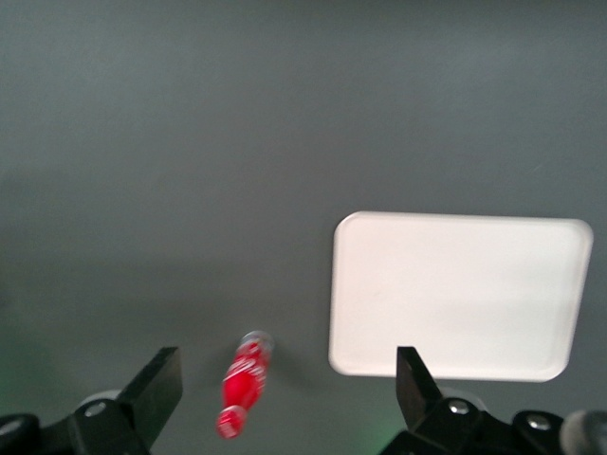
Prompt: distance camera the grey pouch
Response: I can't answer that: there isn't a grey pouch in the photo.

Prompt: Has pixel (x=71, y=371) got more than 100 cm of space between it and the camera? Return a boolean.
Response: false

